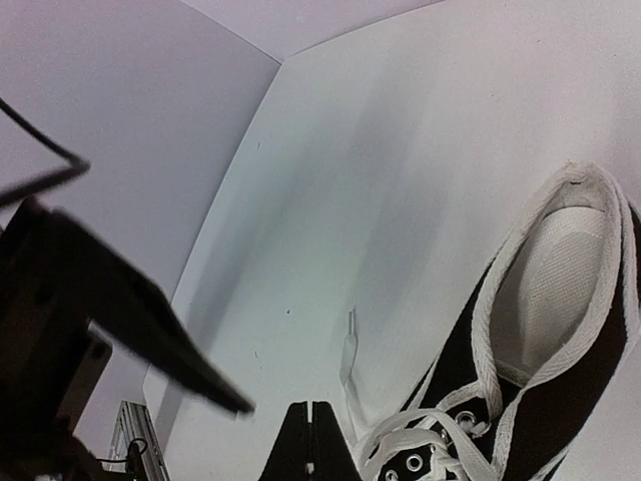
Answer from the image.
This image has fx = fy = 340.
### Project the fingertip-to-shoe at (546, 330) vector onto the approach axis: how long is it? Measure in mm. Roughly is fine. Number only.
31

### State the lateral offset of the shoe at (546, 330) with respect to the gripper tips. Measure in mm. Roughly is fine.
102 right

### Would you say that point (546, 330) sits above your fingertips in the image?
yes

